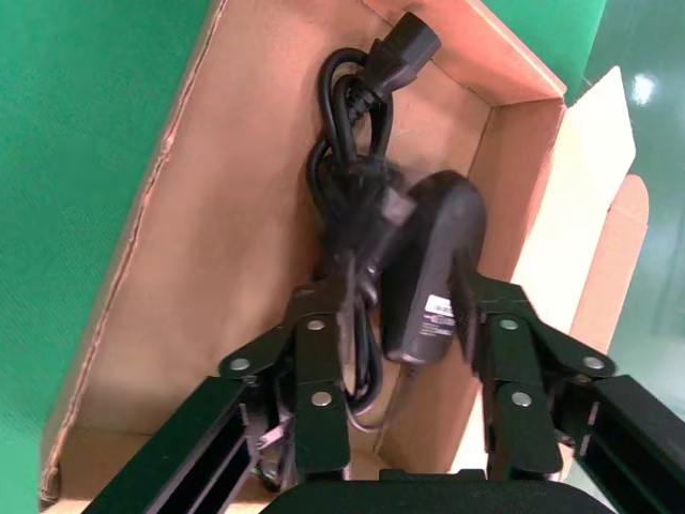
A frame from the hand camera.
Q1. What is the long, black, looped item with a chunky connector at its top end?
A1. It is a bundled power cord.

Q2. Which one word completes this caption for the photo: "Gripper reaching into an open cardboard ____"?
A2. Box

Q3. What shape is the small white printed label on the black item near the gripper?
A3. The label is roughly rectangular.

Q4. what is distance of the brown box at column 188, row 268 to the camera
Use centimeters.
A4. 19.6 cm or so.

